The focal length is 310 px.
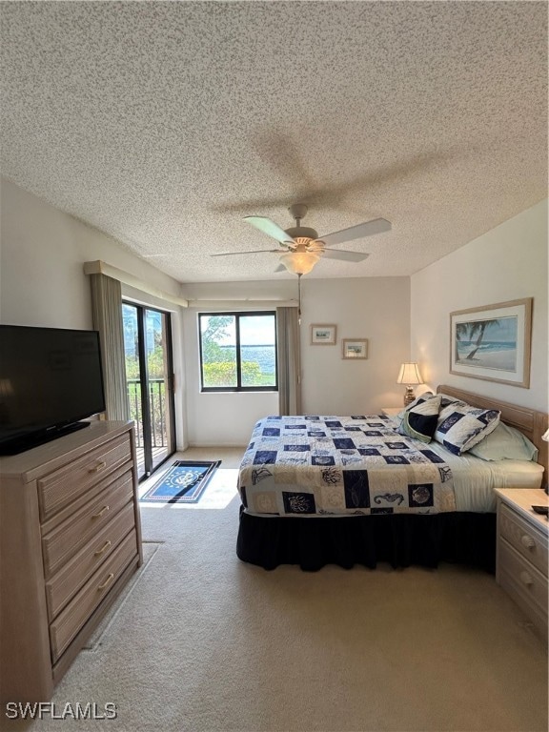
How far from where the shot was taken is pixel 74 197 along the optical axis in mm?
2049

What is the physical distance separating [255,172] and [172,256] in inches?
75.2

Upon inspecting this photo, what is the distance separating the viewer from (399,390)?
4.68 metres

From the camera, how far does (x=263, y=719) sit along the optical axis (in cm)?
132

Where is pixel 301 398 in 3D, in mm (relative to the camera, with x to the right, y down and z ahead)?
(412, 498, 4750)

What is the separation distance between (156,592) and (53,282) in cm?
216

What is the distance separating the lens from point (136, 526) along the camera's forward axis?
86.9 inches

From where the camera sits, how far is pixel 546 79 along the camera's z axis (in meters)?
1.18

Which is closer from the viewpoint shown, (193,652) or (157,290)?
(193,652)

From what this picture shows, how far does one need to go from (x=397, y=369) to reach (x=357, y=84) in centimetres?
397

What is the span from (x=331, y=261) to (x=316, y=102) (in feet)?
8.24

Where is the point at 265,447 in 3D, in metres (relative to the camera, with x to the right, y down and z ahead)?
(-0.08, 0.69, 2.66)

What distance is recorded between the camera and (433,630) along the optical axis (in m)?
1.72

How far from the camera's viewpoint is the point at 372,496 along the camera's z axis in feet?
7.09

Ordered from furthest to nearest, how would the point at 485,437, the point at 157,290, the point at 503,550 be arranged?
the point at 157,290, the point at 485,437, the point at 503,550

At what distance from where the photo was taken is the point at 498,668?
4.94 ft

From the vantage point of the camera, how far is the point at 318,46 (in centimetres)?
103

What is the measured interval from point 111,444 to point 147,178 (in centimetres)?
159

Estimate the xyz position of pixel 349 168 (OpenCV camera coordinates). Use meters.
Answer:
(0.42, -1.10, 1.75)

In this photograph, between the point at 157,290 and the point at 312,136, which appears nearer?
the point at 312,136

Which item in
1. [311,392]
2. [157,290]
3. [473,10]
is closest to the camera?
[473,10]

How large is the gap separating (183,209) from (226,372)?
9.77 feet

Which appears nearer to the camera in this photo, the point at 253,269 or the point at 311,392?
the point at 253,269
